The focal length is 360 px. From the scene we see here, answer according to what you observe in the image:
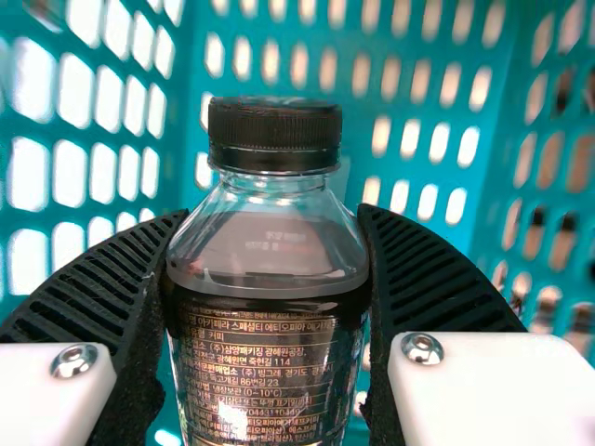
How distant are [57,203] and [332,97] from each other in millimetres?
157

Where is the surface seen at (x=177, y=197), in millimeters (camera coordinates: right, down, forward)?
(-79, -13, 237)

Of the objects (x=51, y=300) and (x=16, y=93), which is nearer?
(x=51, y=300)

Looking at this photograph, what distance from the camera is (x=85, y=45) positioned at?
0.15 meters

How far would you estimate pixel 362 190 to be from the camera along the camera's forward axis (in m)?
0.23

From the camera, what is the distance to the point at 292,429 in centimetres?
9.9

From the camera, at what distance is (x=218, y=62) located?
8.82 inches

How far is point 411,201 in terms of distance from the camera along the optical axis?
0.23 meters

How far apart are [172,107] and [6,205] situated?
0.368 ft

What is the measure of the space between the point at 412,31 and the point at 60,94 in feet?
0.61

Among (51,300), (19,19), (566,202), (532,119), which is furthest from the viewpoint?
(532,119)

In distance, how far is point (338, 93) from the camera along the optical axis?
0.22 meters

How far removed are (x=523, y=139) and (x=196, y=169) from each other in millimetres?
192

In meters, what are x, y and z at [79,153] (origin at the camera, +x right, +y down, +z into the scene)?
(-0.096, -0.028, 0.158)

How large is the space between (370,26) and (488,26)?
68 millimetres

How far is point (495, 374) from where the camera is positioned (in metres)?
0.06

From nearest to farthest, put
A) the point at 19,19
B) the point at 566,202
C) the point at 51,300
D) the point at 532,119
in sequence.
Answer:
the point at 51,300 < the point at 19,19 < the point at 566,202 < the point at 532,119

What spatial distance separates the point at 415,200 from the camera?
0.23m

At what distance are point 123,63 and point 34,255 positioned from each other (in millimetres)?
98

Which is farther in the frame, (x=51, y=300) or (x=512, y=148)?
(x=512, y=148)

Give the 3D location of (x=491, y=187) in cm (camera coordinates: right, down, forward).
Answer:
(11.6, -1.8, 21.6)

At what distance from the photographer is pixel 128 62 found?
18.0 cm
